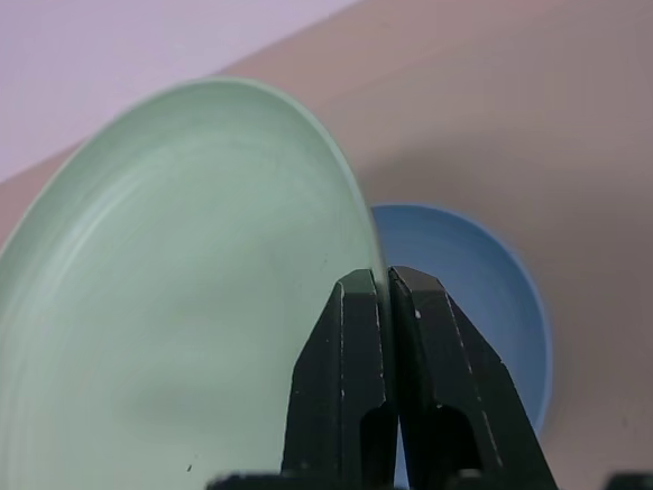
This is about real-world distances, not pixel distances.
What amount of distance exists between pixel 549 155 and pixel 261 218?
7.81 inches

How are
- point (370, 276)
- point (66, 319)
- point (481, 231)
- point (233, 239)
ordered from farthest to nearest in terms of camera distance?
point (481, 231)
point (66, 319)
point (233, 239)
point (370, 276)

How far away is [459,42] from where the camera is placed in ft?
1.191

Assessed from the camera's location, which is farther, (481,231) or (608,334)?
(481,231)

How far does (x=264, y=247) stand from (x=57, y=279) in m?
0.106

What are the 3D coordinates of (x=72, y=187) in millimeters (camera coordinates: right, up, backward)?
(-109, 25, -187)

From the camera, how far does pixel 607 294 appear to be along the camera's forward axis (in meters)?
0.206

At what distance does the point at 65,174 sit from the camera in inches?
7.32

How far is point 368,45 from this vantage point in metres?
0.409

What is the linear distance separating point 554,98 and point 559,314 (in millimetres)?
162

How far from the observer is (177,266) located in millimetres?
163

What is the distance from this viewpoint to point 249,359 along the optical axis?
0.441 ft

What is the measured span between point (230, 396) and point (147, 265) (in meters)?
0.067

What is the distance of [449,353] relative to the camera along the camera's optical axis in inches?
2.76

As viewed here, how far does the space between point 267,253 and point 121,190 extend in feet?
0.272

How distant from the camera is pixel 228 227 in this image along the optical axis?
0.156 meters

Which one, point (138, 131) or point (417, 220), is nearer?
point (138, 131)

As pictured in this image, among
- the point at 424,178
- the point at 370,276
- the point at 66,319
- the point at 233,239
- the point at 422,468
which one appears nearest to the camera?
the point at 422,468

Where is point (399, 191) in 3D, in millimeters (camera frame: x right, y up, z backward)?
(49, 36, -296)

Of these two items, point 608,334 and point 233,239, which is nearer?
point 233,239

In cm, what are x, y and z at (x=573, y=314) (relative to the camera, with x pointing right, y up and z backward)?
(11.5, -3.2, -20.7)

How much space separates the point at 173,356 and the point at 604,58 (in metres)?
0.326

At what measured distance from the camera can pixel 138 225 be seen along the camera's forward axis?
0.587 feet
